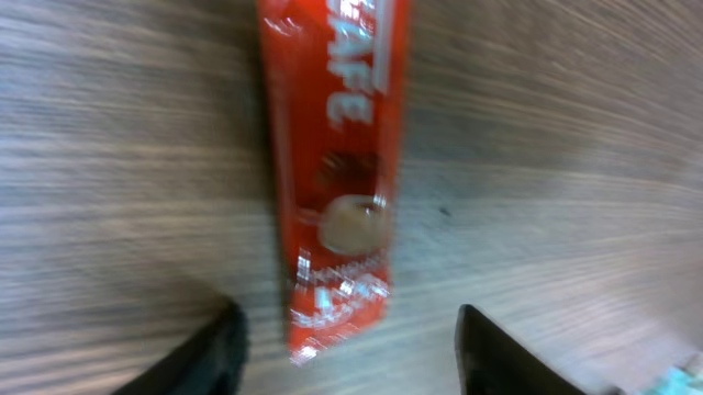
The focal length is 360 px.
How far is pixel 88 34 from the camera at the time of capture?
5.5cm

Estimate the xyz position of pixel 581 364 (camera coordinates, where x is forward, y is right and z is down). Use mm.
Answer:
(283, 185, 134)

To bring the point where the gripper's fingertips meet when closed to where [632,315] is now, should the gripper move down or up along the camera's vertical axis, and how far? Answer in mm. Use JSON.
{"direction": "down", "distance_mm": 61}

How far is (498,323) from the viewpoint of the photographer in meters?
0.173

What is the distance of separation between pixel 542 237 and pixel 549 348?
0.386 feet

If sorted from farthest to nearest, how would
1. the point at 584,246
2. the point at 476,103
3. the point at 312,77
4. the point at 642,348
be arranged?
the point at 642,348 → the point at 584,246 → the point at 476,103 → the point at 312,77

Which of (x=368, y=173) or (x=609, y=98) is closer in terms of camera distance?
(x=368, y=173)

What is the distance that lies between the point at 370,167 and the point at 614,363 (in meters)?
0.393

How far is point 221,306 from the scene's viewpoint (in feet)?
0.301

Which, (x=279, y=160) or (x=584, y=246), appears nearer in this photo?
(x=279, y=160)

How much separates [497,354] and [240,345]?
0.061 meters

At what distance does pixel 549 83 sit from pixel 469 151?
34 millimetres

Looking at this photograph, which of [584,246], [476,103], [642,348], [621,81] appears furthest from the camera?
[642,348]

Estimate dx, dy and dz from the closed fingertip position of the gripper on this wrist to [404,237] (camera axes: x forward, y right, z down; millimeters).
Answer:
(17, 17, -21)

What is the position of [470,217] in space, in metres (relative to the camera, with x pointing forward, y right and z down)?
(0.123, 0.041, 0.007)

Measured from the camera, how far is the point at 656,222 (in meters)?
0.210

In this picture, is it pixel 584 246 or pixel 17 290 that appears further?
pixel 584 246

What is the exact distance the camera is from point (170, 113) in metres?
0.066

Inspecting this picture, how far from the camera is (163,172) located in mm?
70

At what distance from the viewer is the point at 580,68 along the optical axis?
0.113 m

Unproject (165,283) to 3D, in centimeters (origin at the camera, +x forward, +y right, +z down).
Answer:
(8.1, -4.3, 2.0)

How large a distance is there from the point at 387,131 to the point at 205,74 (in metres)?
0.037

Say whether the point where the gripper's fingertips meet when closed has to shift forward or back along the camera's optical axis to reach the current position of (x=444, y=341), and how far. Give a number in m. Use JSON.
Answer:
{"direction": "forward", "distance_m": 0.061}

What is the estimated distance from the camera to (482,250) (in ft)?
0.447

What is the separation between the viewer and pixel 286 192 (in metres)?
0.078

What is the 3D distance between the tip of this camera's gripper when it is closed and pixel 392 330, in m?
0.044

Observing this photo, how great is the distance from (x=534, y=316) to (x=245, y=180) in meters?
0.179
